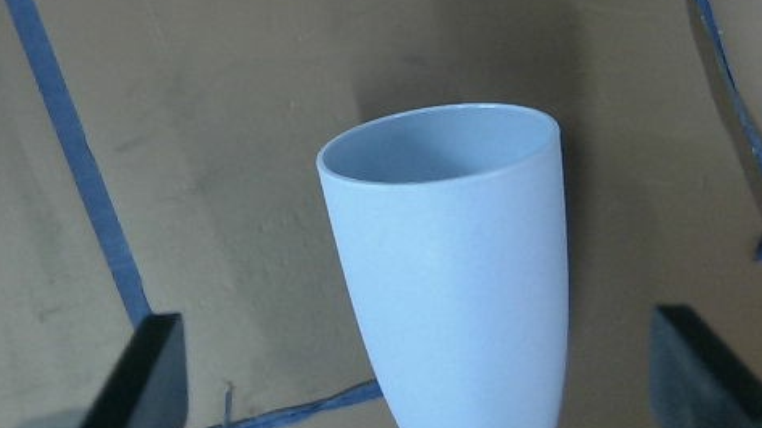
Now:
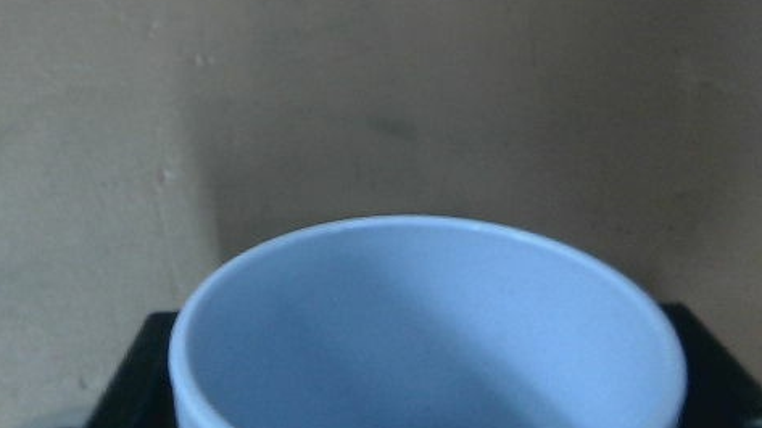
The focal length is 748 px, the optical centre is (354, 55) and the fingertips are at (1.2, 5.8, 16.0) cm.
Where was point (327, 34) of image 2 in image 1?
[368, 13]
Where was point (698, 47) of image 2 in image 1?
out of view
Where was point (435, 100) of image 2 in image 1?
[434, 41]
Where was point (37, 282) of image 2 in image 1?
[229, 173]
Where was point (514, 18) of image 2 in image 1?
out of view
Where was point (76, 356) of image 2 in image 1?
[256, 213]
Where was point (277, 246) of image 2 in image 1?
[358, 130]
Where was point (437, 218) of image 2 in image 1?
[444, 105]
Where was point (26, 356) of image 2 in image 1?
[229, 216]
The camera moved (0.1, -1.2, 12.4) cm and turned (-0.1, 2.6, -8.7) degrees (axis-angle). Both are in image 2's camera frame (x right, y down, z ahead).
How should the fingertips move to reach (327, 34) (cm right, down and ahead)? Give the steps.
Same point in image 1: (368, 13)
Lens distortion: small
Without the rotation = (368, 13) rotated by (0.1, -2.6, 8.7) degrees = (340, 12)
Shift in y = 12 - 34 = -22 px
Pixels from centre = 12 - 55 = -43 px
Depth = (focal length * move down - pixels from centre * move ahead) / shift = (748 * (-1.2) - (-43) * 12.4) / (-22) = (-897.6 - (-533.2)) / (-22) = -364.4 / (-22) = 16.6 cm
Right of the camera = (x - centre x) * depth / focal length = (327 - 354) * 16.6 / 748 = -0.6 cm
Down from the camera = (y - centre y) * depth / focal length = (34 - 55) * 16.6 / 748 = -0.5 cm
Offset = (right, down, depth) - fingertips = (-0.6, -0.5, 16.6) - (1.2, 5.8, 16.0) = (-1.8, -6.3, 0.6) cm
Between the fingers? no
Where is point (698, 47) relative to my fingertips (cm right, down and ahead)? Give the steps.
Same point in image 1: out of view, so can't triangulate
Depth by eye: about 16.1 cm
Right of the camera = (x - centre x) * depth / focal length = (698 - 354) * 16.1 / 748 = 7.4 cm
Down from the camera = (y - centre y) * depth / focal length = (47 - 55) * 16.1 / 748 = -0.2 cm
Offset = (right, down, depth) - fingertips = (7.4, -0.2, 16.1) - (1.2, 5.8, 16.0) = (6.2, -6.0, 0.1) cm
Between the fingers? no
